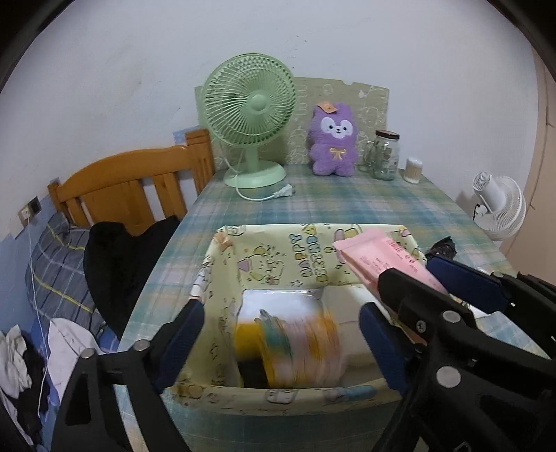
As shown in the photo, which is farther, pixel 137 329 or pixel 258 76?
pixel 258 76

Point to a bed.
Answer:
(62,264)

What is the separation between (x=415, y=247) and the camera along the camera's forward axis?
6.80 inches

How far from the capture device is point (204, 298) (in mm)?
147

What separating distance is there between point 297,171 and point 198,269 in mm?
420

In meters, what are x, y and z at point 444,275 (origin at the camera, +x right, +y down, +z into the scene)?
(0.095, 0.019, 0.096)

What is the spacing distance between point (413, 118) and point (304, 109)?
37.1 cm

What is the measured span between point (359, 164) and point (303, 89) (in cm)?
29.4

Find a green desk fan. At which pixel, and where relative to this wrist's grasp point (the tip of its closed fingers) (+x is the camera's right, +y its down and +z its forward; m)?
(250,114), offset (-0.060, -0.289, 0.236)

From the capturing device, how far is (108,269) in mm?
511

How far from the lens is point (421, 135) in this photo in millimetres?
552

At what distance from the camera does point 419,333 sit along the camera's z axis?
64 mm

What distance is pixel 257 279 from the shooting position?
9.30 inches

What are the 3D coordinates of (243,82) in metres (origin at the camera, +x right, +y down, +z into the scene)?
(-0.072, -0.313, 0.327)

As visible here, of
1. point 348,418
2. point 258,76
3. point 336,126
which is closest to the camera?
point 348,418

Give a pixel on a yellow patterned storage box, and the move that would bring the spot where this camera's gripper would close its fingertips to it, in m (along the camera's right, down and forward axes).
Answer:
[222,278], offset (-0.052, -0.003, 0.057)

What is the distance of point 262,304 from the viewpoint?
0.237m

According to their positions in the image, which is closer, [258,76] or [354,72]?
[258,76]

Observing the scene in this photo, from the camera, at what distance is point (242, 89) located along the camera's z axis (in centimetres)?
33.4

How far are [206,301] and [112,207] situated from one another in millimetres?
853

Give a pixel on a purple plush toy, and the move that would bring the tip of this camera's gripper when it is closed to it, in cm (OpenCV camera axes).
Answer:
[333,141], offset (13.9, -30.3, 37.6)
